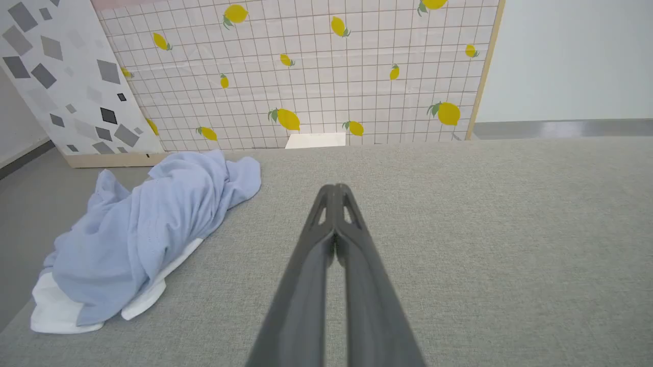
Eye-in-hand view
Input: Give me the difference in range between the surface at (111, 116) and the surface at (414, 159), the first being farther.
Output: 614 millimeters
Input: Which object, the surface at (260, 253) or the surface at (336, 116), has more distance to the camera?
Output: the surface at (336, 116)
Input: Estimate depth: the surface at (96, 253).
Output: 216 millimeters
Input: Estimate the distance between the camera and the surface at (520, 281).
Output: 217 millimeters
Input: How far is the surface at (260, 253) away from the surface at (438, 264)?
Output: 182 millimeters
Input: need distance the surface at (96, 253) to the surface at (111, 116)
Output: 1095 millimeters
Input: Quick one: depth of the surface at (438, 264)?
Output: 238 millimeters
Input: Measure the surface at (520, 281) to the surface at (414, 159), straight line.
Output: 220 millimeters
